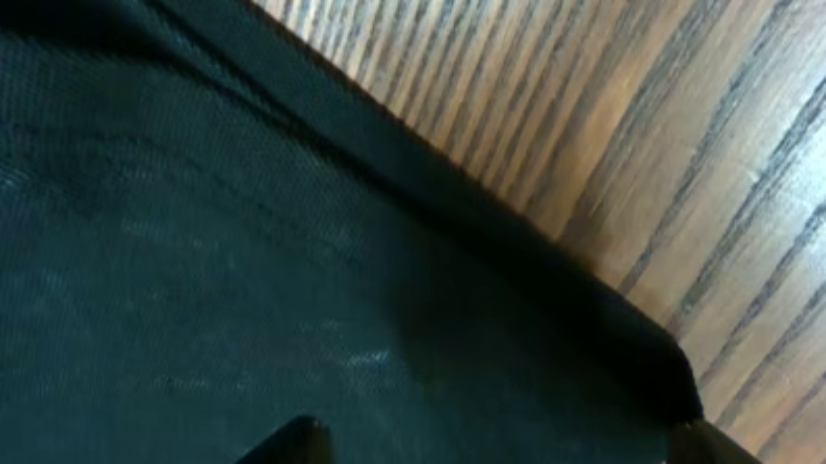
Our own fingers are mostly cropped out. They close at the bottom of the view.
How far ahead of your fingertips is the dark fabric located at x=167, y=259, counting only the way the gripper faces (centimeters)? Number only.

3.7

Operator question: how far should I jog the arm left/right and up/down to center on the dark fabric located at x=167, y=259 (centimeters)? Number only. Count right and up as positive.

[-6.1, 1.1]

